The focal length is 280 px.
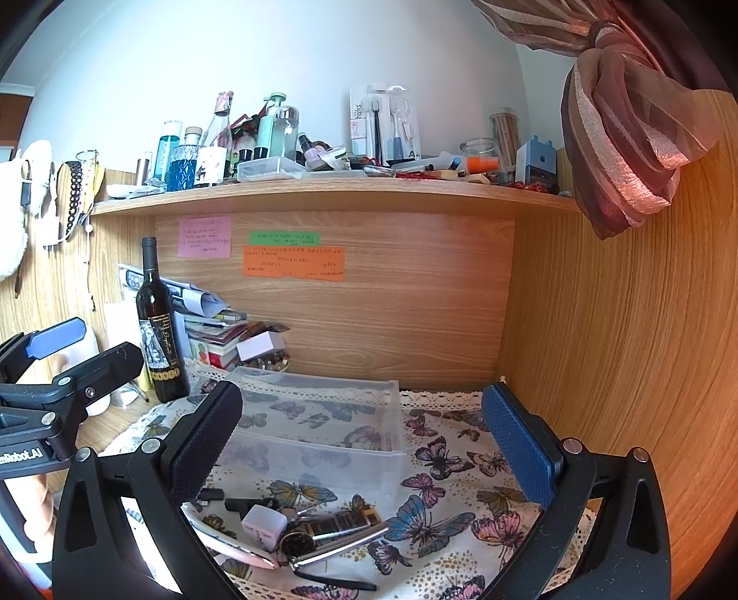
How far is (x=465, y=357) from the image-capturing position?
20.83 inches

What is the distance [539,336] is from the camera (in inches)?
14.11

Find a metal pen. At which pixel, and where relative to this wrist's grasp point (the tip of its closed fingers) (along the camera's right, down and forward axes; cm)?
[342, 547], offset (-2.0, 19.4, 6.9)

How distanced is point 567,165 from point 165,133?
66.4 cm

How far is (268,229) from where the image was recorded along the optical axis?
1.678ft

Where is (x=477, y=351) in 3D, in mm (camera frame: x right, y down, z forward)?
(226, 90, 523)

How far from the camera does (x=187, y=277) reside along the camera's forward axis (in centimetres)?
55.1

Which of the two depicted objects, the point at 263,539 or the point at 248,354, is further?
the point at 248,354

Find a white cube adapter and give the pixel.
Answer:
(264, 526)

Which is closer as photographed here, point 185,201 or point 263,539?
point 263,539

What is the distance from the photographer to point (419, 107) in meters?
0.45

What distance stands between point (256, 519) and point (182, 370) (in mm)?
334

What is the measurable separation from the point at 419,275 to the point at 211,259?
1.392 feet

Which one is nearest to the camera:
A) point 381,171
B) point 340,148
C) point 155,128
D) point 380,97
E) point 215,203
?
point 340,148

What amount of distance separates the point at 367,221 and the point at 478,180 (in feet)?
0.83

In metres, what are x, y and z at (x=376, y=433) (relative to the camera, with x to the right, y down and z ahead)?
(0.021, 0.191, 0.397)

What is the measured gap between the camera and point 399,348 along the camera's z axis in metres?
0.54

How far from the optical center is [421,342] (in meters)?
0.53

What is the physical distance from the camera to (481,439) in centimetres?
36.7
